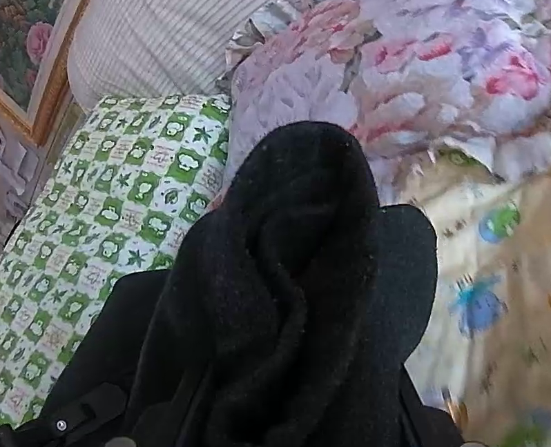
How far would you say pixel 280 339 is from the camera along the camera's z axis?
0.328 feet

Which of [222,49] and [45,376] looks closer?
[45,376]

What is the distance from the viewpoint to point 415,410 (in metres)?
0.089

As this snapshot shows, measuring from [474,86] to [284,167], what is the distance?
0.703ft

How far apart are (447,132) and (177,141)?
1.237 feet

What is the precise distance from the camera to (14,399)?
0.423m

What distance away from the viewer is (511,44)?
9.81 inches

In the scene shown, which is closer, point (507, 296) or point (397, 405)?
point (397, 405)

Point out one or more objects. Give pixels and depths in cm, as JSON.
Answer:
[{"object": "pants", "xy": [300, 301], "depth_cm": 10.5}]

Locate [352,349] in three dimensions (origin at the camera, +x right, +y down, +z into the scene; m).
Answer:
(0.018, 0.030, 0.098)

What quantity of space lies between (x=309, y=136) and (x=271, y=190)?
0.018 m

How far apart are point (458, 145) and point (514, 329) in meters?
0.136

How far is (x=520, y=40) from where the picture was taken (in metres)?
0.249

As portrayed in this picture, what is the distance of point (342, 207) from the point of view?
0.368 feet

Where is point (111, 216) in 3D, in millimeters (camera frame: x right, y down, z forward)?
(-222, -12, 548)

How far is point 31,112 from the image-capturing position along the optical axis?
132.3cm

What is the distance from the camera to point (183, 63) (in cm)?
61.3

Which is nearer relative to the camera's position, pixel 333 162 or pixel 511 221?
pixel 333 162
